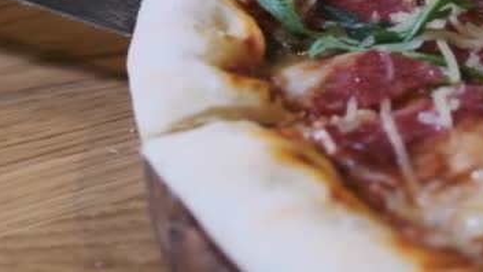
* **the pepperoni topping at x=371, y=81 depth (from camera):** 42.0 centimeters
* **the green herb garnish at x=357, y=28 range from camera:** 45.0 centimeters
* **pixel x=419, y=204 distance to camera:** 38.7 centimeters
